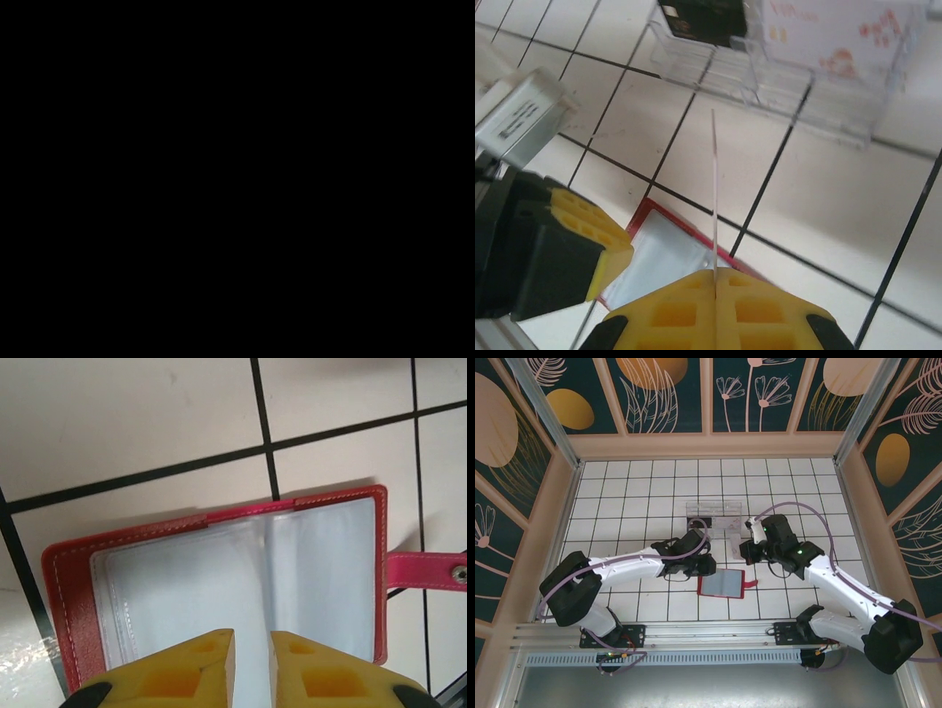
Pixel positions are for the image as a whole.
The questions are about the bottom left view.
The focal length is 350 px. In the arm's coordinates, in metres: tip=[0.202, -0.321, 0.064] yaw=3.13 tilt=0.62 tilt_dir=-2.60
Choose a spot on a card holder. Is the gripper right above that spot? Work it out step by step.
Card holder: pixel (230, 572)
Spot straight below the gripper: (188, 594)
Error right in the picture ≈ 0.018 m
Error up in the picture ≈ 0.006 m
Picture right, in the arm's axes = (cos(yaw), sin(yaw)) = (cos(3.13), sin(3.13)) = (-1.000, 0.012)
Picture up, in the arm's axes = (-sin(yaw), cos(yaw)) = (-0.012, -1.000)
Move = error right × picture right + error up × picture up = 0.018 × (-1.000, 0.012) + 0.006 × (-0.012, -1.000) = (-0.018, -0.006) m
Target = tip + move = (0.202, -0.321) + (-0.018, -0.006) = (0.184, -0.327) m
Distance to move = √((-0.018)² + (-0.006)²) = 0.019 m
Lined up (within 0.02 m)? 0.019 < 0.02, so yes
